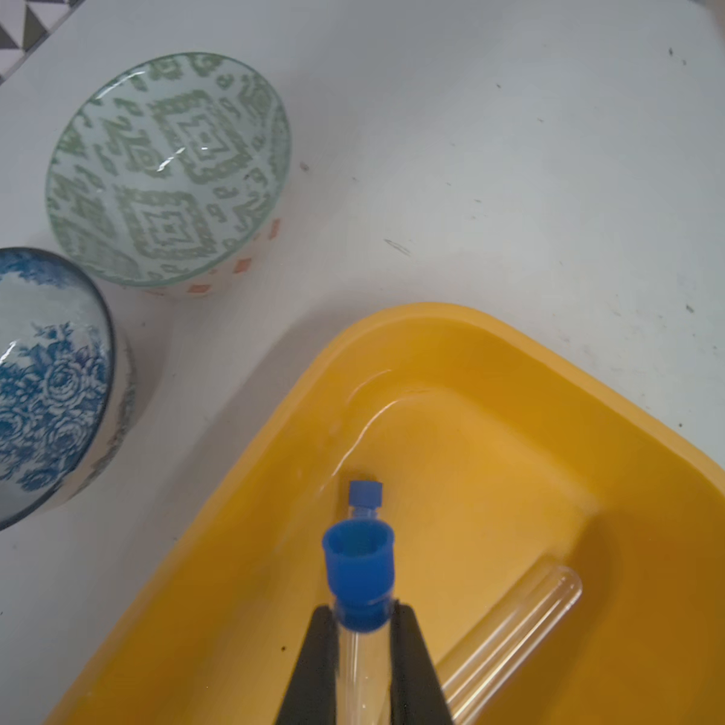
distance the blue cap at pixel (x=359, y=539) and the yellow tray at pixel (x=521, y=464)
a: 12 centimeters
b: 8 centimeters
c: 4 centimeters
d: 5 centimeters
a
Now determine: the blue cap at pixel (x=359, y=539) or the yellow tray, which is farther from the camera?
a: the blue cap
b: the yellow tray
b
